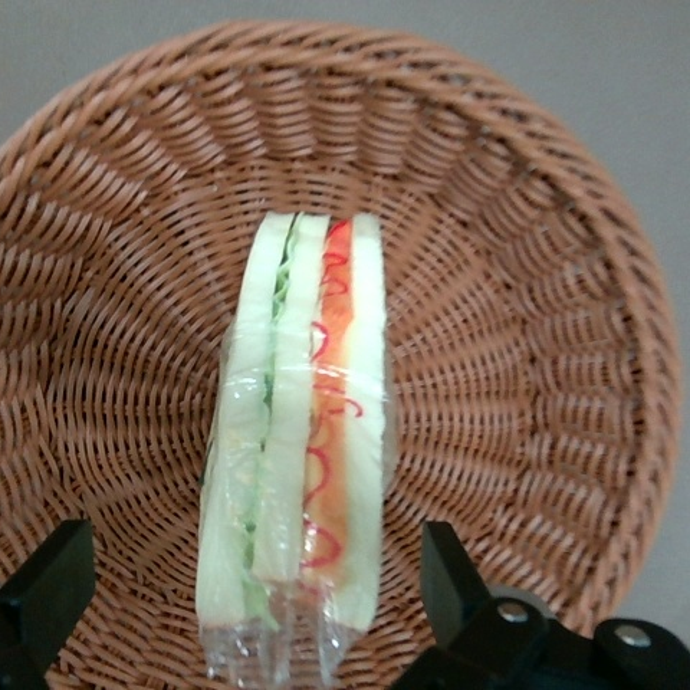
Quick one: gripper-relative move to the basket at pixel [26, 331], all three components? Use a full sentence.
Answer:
The move that takes the tool tip to the basket at pixel [26, 331], in its own frame, is 0.103 metres left, 0.049 metres up and 0.078 metres forward.
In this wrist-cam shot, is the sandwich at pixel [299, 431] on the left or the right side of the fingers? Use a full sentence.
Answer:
The sandwich at pixel [299, 431] is positioned to the gripper's right.
